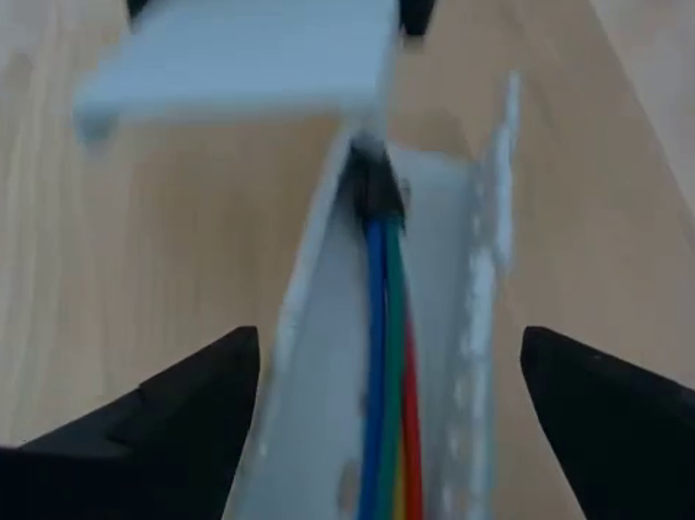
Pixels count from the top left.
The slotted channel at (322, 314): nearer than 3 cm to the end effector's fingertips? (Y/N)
N
